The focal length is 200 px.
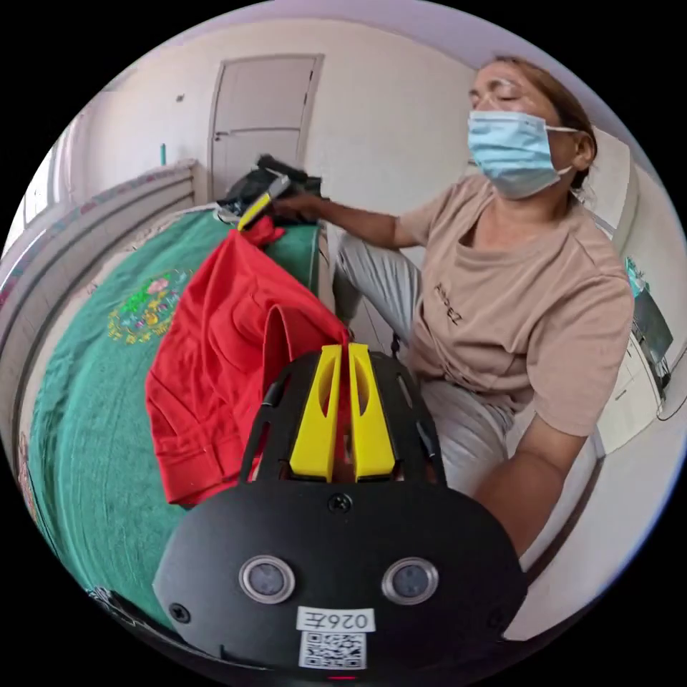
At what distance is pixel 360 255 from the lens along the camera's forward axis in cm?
48.1

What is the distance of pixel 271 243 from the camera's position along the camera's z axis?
50.9 centimetres

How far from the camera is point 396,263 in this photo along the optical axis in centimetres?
46.3

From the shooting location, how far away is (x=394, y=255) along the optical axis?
1.539 feet

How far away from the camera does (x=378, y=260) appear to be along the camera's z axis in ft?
1.550
